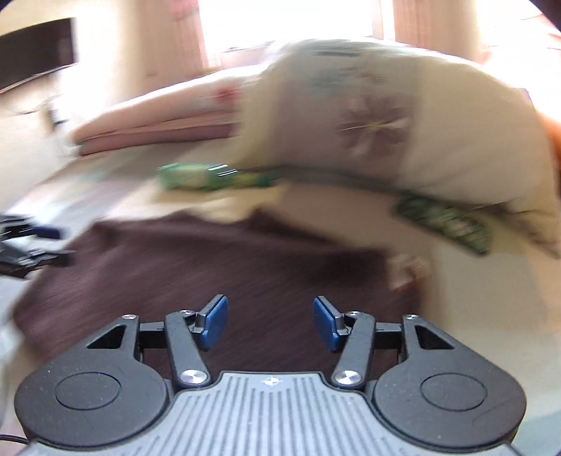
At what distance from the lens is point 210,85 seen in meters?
0.653

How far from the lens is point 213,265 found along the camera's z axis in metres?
0.272

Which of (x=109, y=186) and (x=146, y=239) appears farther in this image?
(x=109, y=186)

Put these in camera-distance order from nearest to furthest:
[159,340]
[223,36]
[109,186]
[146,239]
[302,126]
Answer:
1. [159,340]
2. [146,239]
3. [302,126]
4. [109,186]
5. [223,36]

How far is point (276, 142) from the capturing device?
45.2 centimetres

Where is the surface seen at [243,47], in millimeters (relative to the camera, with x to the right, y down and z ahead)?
(-270, -1879, 2036)

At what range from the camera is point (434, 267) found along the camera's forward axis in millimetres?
279

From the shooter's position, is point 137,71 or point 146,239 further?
point 137,71

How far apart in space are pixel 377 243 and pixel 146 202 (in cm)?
41.3

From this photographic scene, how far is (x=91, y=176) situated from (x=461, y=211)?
0.950 metres

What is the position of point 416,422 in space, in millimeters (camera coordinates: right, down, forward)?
(30, 37, 37)

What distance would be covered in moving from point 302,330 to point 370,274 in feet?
0.292

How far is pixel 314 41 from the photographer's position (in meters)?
0.410

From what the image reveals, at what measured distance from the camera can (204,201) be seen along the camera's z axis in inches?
17.28

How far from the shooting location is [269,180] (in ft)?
1.566

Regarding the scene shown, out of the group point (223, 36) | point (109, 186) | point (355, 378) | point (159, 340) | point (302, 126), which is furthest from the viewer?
point (223, 36)

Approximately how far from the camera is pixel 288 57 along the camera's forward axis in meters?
0.421

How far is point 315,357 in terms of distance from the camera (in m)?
0.179

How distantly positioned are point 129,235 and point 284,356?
0.269 meters

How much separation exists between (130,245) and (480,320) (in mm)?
436

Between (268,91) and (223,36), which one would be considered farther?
(223,36)

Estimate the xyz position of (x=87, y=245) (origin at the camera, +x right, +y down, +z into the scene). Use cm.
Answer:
(-28.3, 0.8, 33.0)

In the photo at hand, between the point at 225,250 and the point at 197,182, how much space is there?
250 mm
